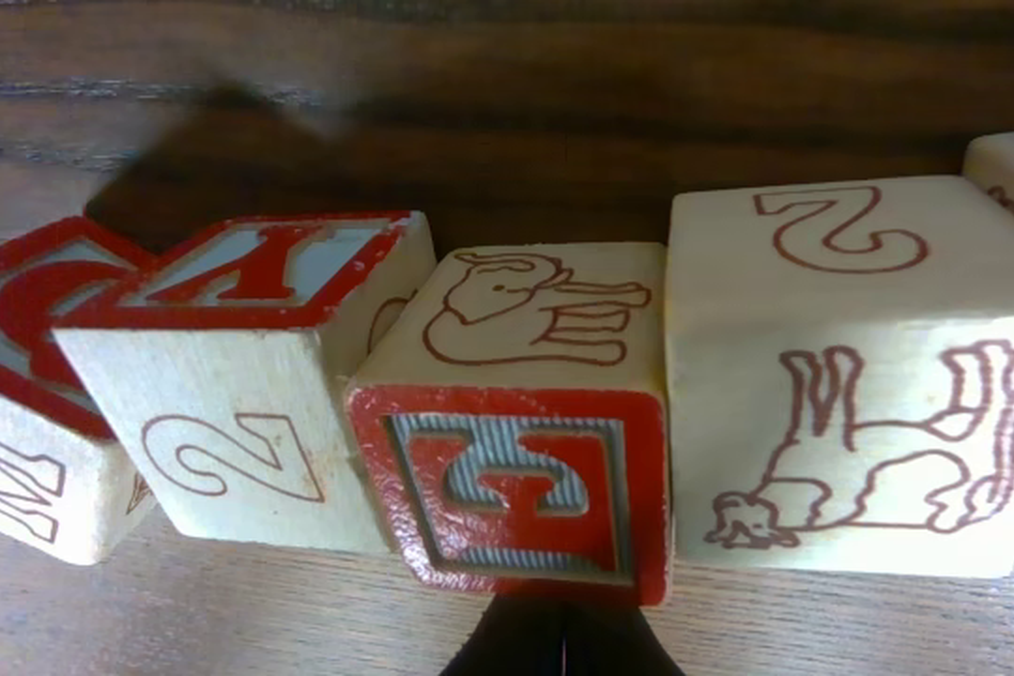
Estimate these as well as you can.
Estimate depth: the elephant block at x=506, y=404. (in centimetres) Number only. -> 5.3
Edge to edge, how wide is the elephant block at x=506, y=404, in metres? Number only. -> 0.029
